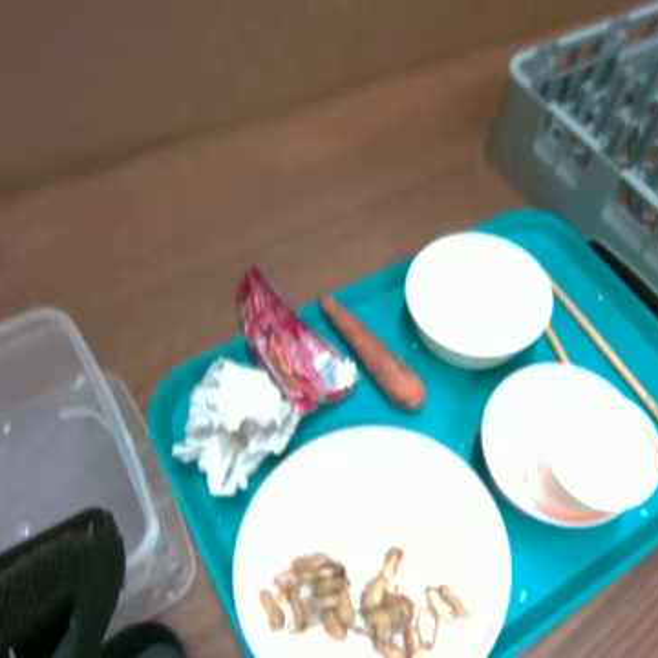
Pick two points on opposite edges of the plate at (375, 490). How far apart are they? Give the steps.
True size: about 18.6 cm
Edge pixels: (238, 541), (507, 541)
Apparent size = 507 - 238 = 269 px
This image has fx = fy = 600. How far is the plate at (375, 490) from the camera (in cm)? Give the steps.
Depth = focal length * true size / apparent size = 600 * 18.6 / 269 = 41.5 cm
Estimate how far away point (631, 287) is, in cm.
54.0
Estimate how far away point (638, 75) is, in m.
0.652
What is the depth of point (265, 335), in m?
0.470
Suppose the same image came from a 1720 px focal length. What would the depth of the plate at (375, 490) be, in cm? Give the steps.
Depth = focal length * true size / apparent size = 1720 * 18.6 / 269 = 118.9 cm
